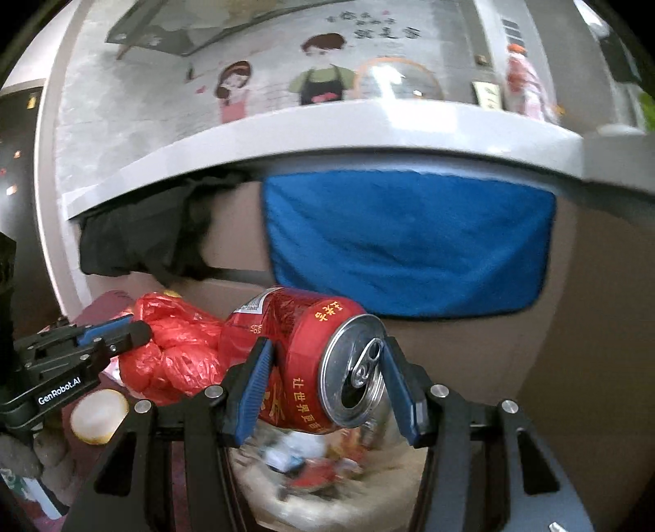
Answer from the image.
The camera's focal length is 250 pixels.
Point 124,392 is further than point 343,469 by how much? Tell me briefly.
Something like 2.4 inches.
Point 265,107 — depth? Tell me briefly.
Depth: 31.1 inches.
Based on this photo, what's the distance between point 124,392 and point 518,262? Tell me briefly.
Straight line: 22.5 inches.
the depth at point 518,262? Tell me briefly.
9.1 inches, roughly.
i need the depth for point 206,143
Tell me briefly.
About 11.0 inches.
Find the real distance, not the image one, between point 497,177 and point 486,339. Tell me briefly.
roughly 8.4 inches
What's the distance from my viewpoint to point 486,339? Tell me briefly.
Looks like 11.4 inches.
